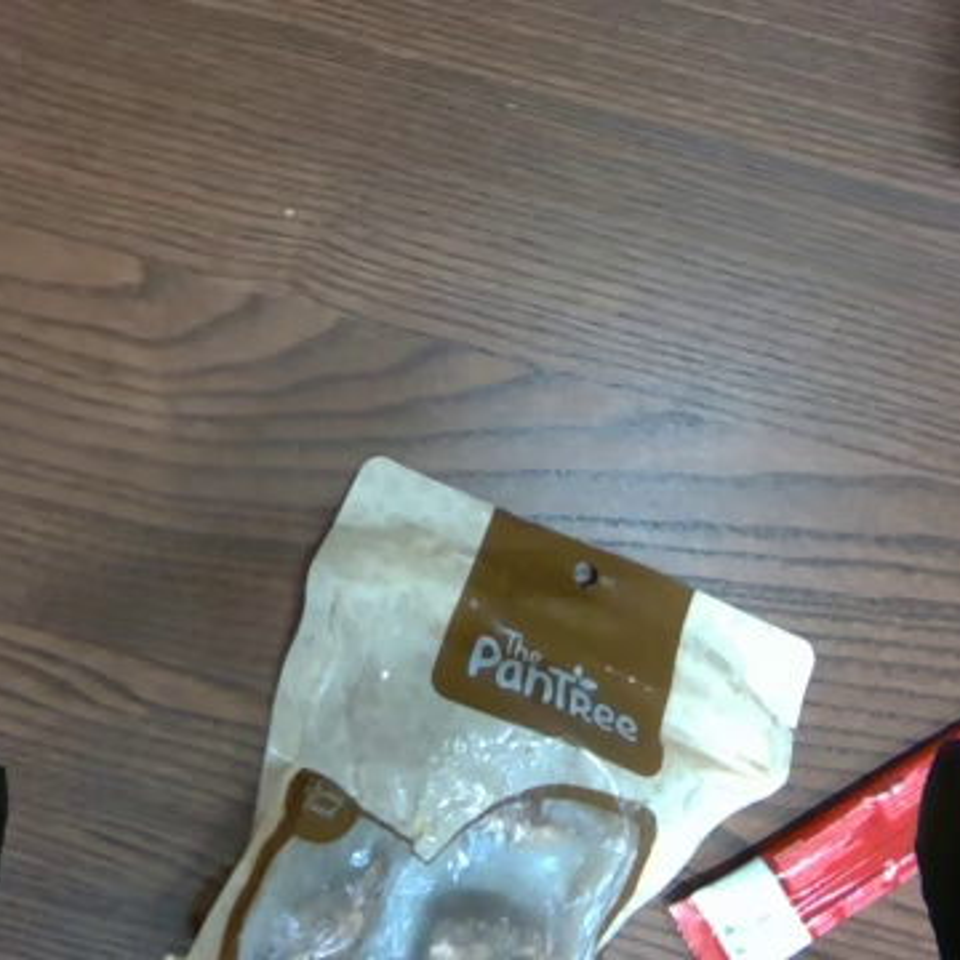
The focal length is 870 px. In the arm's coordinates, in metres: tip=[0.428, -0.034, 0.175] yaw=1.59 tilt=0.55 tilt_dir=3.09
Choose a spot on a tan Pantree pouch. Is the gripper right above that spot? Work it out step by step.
Tan Pantree pouch: pixel (534, 718)
Going straight down, the gripper lands at: (423, 647)
Gap right in the picture ~ 0.032 m
Gap up in the picture ~ -0.020 m
Picture right, in the arm's axes = (cos(yaw), sin(yaw)) = (cos(1.59), sin(1.59)) = (-0.019, 1.000)
Picture up, in the arm's axes = (-sin(yaw), cos(yaw)) = (-1.000, -0.019)
Move = gap right * picture right + gap up * picture up = 0.032 * (-0.019, 1.000) + (-0.020) * (-1.000, -0.019) = (0.019, 0.032) m
Target = tip + move = (0.428, -0.034) + (0.019, 0.032) = (0.447, -0.002) m
Distance to move = sqrt(0.019**2 + 0.032**2) = 0.037 m
Lined up (within 0.02 m)? 0.037 >= 0.02, so no
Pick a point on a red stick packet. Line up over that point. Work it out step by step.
Red stick packet: pixel (836, 862)
Going straight down, the gripper lands at: (423, 647)
Gap right in the picture ~ 0.129 m
Gap up in the picture ~ -0.067 m
Picture right, in the arm's axes = (cos(yaw), sin(yaw)) = (cos(1.59), sin(1.59)) = (-0.019, 1.000)
Picture up, in the arm's axes = (-sin(yaw), cos(yaw)) = (-1.000, -0.019)
Move = gap right * picture right + gap up * picture up = 0.129 * (-0.019, 1.000) + (-0.067) * (-1.000, -0.019) = (0.065, 0.130) m
Target = tip + move = (0.428, -0.034) + (0.065, 0.130) = (0.493, 0.096) m
Distance to move = sqrt(0.065**2 + 0.130**2) = 0.145 m
Already lined up (within 0.02 m)? 0.145 >= 0.02, so no
